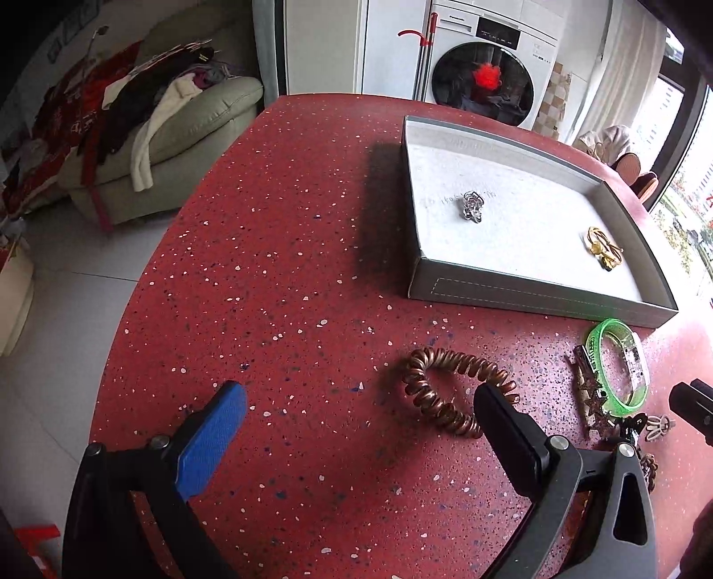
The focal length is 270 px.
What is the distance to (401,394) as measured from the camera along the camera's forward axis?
130mm

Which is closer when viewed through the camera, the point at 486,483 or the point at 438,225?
the point at 486,483

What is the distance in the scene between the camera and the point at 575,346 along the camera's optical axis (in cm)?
14.6

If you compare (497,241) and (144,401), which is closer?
(144,401)

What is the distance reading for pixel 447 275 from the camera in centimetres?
13.4

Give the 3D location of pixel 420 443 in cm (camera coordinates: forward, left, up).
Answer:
(11.7, -2.9, -6.6)

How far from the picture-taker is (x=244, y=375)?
0.132 m

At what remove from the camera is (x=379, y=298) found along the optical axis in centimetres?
15.9

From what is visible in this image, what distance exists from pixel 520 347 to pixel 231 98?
955mm

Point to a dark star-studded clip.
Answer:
(593,397)

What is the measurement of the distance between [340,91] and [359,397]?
107.1cm

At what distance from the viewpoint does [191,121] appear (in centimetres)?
58.0

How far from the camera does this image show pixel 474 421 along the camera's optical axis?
0.117 meters

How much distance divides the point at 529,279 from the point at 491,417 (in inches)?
3.09

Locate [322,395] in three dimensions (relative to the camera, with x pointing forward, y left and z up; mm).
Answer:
(129, 18, -44)

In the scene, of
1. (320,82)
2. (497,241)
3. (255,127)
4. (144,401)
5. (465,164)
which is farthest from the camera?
(320,82)

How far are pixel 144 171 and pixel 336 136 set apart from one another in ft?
2.726

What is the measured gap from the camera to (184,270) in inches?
6.58
